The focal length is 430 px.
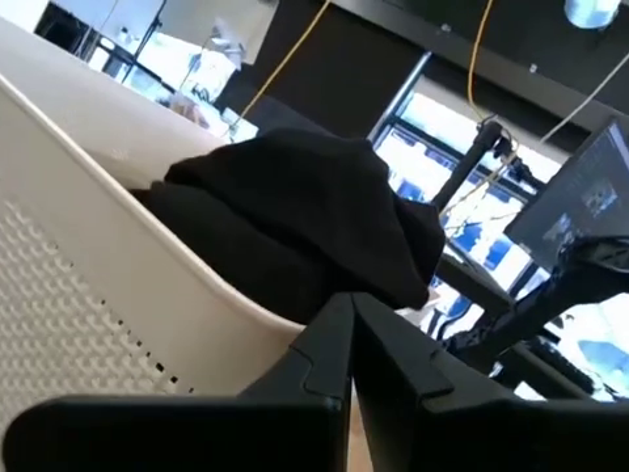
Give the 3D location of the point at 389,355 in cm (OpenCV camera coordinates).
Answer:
(1.2, 2.0, 7.0)

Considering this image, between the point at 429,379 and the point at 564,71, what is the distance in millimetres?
3426

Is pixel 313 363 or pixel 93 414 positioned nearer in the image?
pixel 93 414

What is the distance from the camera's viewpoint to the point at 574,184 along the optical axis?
100.8 cm

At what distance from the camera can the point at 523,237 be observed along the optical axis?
1.05 metres

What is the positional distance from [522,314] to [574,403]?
0.69 m

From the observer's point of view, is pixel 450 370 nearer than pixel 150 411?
No

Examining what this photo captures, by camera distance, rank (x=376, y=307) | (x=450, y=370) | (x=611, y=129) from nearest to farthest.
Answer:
(x=450, y=370)
(x=376, y=307)
(x=611, y=129)

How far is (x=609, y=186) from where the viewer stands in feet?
3.50

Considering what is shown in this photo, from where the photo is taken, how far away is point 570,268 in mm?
588

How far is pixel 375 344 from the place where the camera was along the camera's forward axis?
0.08m

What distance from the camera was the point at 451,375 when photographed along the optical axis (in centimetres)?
6.3

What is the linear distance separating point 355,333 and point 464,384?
1.15 inches

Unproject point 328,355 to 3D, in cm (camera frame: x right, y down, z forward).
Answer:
(0.2, 2.0, 7.0)

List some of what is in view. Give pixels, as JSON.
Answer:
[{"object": "black garment", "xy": [300, 209]}]

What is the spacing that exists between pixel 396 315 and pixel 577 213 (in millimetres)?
1177

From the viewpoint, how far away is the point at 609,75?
2.77 m

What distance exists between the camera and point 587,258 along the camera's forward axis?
1.858ft
